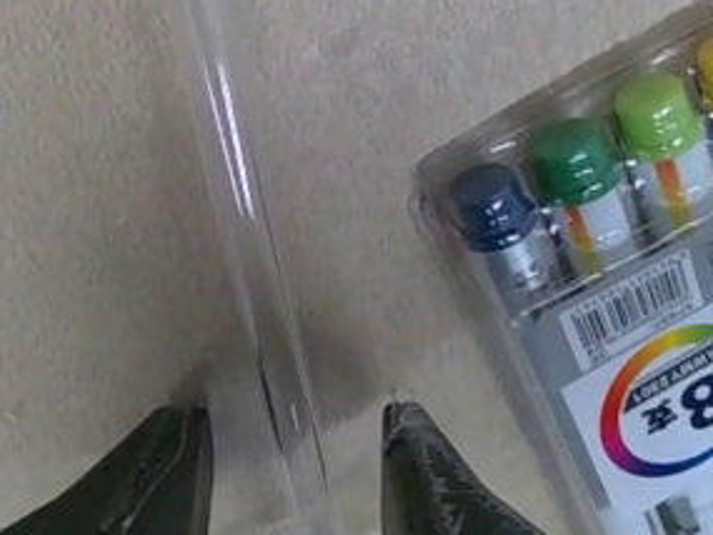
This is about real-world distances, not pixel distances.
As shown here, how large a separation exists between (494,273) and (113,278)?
5.0 cm

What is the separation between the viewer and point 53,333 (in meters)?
0.140

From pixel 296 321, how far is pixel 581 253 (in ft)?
0.130

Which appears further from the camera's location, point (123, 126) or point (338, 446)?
point (338, 446)

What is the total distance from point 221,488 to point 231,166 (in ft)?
0.168

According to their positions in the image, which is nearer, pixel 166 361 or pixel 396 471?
pixel 396 471

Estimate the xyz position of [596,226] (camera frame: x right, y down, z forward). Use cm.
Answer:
(3.2, -0.5, 14.2)

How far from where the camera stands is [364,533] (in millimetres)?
170

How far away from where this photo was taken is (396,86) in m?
0.136

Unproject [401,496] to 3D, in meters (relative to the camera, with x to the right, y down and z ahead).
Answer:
(0.005, 0.024, 0.113)

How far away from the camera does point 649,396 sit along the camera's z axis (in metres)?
0.154

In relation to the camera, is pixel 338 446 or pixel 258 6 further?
pixel 338 446

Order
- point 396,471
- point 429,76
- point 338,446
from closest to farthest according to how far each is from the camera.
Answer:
1. point 396,471
2. point 429,76
3. point 338,446

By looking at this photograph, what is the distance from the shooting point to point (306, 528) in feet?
0.546

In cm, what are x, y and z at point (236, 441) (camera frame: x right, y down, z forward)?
(-1.7, 2.5, 15.5)

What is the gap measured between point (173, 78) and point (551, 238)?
5.3 centimetres

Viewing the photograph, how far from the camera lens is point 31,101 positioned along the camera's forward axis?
0.125 metres

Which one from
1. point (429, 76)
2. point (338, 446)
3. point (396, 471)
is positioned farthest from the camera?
point (338, 446)

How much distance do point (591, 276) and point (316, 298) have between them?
0.037 metres

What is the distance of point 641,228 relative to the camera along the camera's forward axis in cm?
14.3

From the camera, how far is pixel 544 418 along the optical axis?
16.3 centimetres

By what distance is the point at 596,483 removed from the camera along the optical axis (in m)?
0.162

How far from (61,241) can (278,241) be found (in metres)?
0.028
